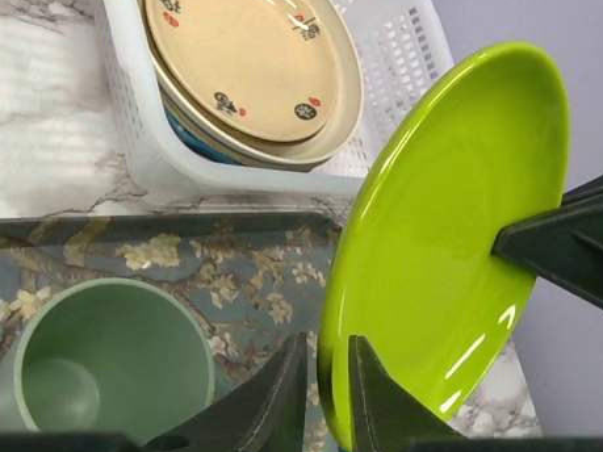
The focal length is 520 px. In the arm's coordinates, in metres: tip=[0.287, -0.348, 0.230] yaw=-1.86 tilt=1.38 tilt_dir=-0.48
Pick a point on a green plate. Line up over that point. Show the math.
Green plate: pixel (473, 163)
Where the gripper would land: (328, 349)
Offset right in the picture ~ 0.045 m
Offset up in the picture ~ 0.076 m
Picture right, in the arm's axes = (cos(yaw), sin(yaw)) = (cos(-1.86), sin(-1.86)) = (-0.285, -0.958)
Picture up, in the arm's axes = (-sin(yaw), cos(yaw)) = (0.958, -0.285)
Move = offset right * picture right + offset up * picture up = 0.045 * (-0.285, -0.958) + 0.076 * (0.958, -0.285) = (0.060, -0.065) m
Target = tip + move = (0.287, -0.348) + (0.060, -0.065) = (0.347, -0.413) m
Distance to move = sqrt(0.060**2 + (-0.065)**2) = 0.088 m
Lined up before moving (within 0.02 m)? 0.088 >= 0.02, so no
